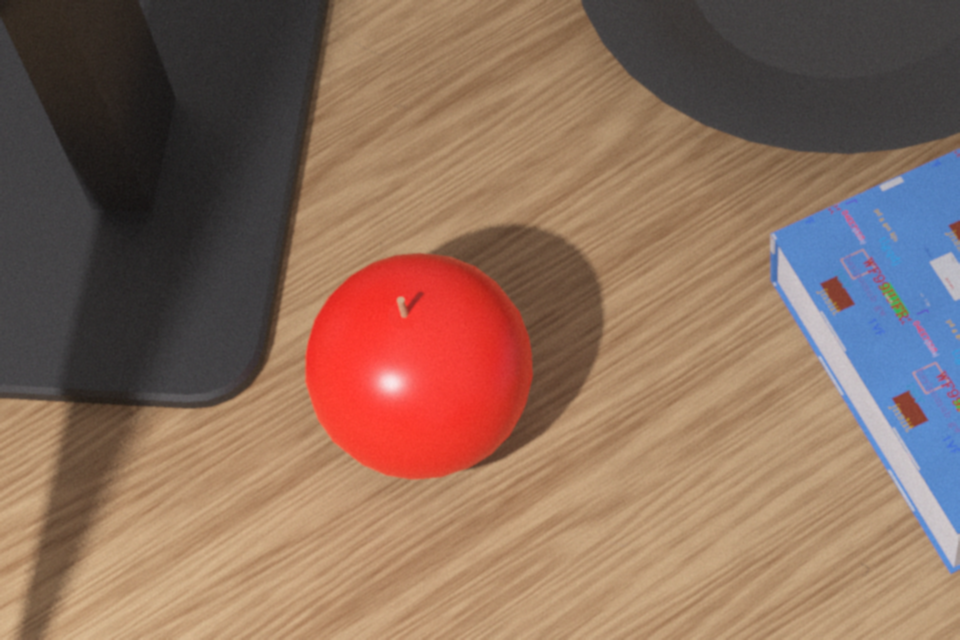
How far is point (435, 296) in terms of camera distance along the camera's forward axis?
2.706 feet

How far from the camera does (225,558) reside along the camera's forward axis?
2.842 feet

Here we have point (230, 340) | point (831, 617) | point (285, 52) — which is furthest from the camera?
point (285, 52)

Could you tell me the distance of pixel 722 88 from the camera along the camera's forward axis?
929 millimetres

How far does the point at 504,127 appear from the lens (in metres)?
0.95

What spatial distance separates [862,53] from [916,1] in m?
0.03

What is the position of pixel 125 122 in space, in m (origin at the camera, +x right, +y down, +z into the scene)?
(-0.135, -0.075, 0.893)

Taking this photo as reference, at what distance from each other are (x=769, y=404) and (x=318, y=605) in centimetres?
18.3

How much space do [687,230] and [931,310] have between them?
0.366 feet

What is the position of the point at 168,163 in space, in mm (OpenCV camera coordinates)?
(-126, -63, 944)

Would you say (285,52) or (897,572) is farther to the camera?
(285,52)

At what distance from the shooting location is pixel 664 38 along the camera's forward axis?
3.100ft

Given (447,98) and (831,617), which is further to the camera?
(447,98)

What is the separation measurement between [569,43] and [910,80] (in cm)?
14.0

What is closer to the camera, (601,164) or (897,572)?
(897,572)

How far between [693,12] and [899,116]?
10.1cm

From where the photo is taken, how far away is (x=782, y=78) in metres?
0.94

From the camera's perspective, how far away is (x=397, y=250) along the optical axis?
92.4 cm

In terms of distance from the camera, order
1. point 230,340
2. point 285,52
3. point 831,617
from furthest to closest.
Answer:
point 285,52 → point 230,340 → point 831,617

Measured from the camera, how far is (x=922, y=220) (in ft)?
2.83

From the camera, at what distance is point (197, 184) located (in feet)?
3.08

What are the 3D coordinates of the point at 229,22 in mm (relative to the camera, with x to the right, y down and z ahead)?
(-104, -124, 976)

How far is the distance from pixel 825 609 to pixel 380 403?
17.4 cm
